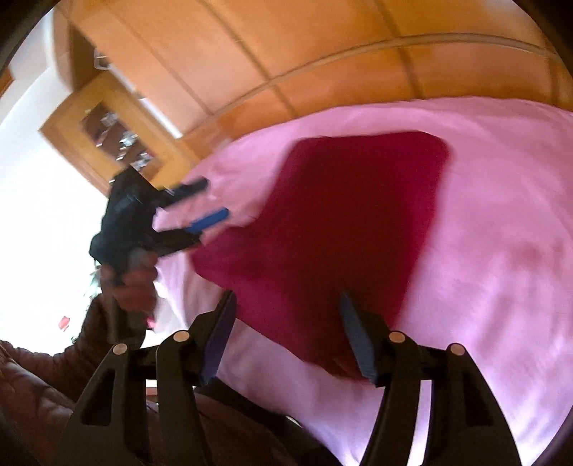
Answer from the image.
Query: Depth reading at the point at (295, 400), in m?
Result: 0.170 m
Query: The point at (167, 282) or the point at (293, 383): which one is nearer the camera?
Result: the point at (293, 383)
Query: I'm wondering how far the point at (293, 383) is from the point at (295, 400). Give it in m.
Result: 0.018 m
